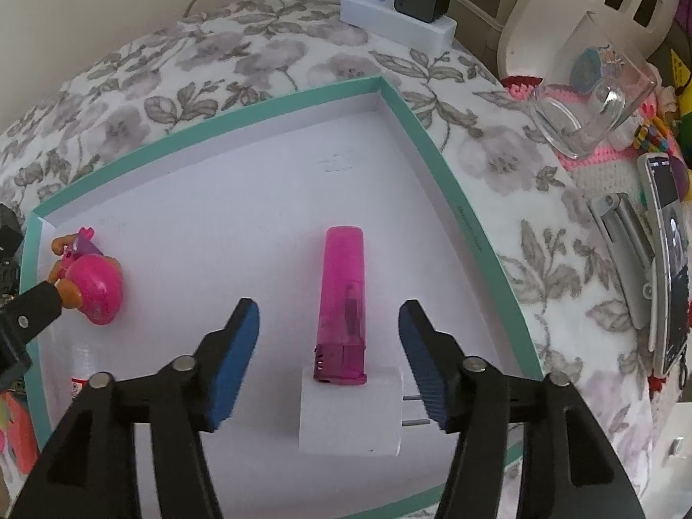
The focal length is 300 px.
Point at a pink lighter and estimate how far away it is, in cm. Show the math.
Location: (341, 321)
Edge pixels: (320, 305), (364, 305)
Size in the image = 364 - 320 = 44 px
Real size ≈ 1.9 cm
Distance from the camera = focal length · real size / size in the image = 300 · 1.9 / 44 = 13.0 cm
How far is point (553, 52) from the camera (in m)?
0.22
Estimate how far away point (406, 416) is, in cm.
12.6
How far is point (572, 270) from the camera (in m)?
0.15
